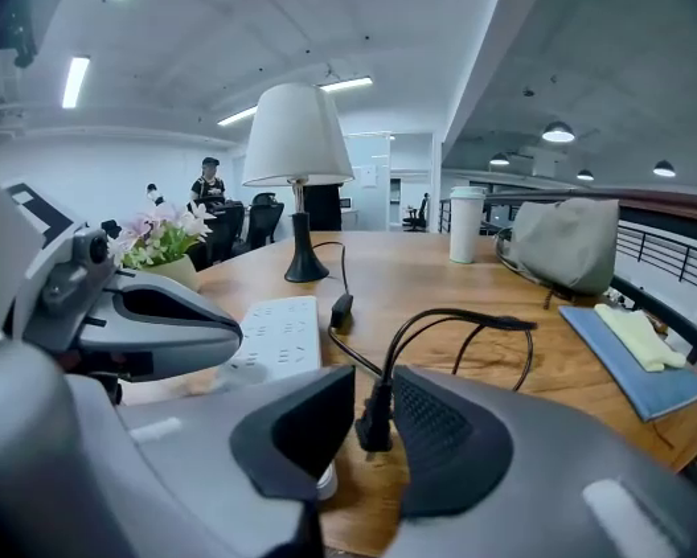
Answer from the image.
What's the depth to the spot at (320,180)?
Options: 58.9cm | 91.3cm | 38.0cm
38.0cm

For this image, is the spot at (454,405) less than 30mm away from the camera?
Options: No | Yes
No

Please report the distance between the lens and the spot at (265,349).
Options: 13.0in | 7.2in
7.2in

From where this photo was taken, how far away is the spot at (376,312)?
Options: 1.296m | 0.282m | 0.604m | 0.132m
0.282m

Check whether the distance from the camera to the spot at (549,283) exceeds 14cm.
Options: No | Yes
Yes

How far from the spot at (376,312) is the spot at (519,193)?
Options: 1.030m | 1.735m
1.030m

